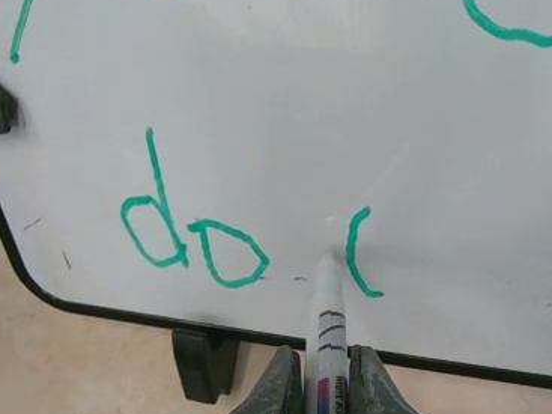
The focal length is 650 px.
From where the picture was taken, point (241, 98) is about 19.2 cm away.
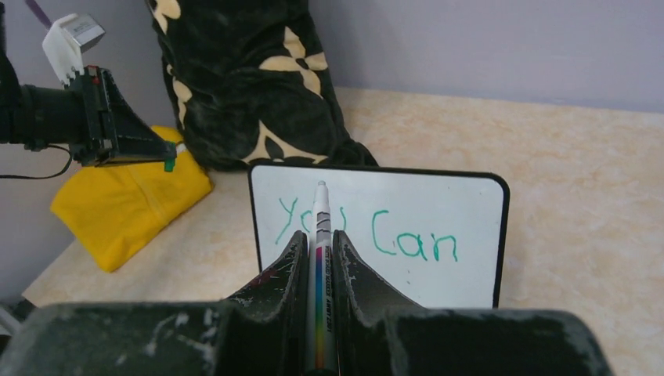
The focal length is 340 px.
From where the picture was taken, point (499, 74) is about 63.8 cm away.
